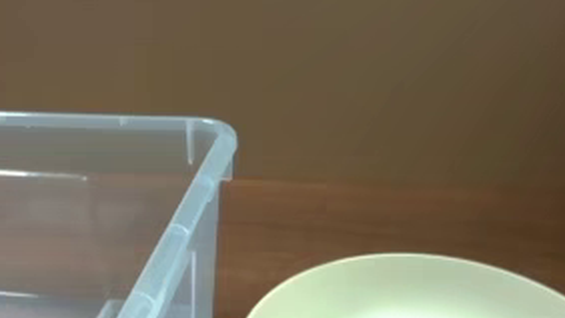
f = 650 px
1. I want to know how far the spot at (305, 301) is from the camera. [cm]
Approximately 39.0 cm.
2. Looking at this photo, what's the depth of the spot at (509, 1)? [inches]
Approximately 21.9 in.
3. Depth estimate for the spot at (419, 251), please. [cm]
Approximately 51.4 cm.
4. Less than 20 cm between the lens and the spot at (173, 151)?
No.
